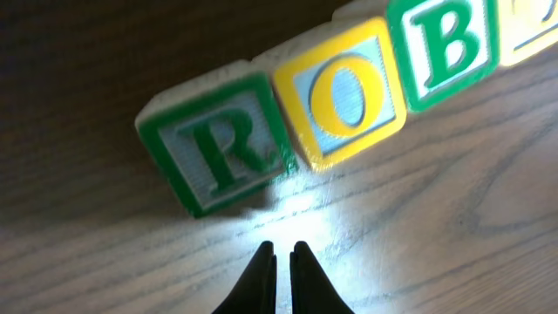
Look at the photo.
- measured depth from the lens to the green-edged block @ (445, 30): 69 mm
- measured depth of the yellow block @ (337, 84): 67 mm
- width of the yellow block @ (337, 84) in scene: 29 mm
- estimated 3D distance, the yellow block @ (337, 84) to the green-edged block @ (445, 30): 30 mm
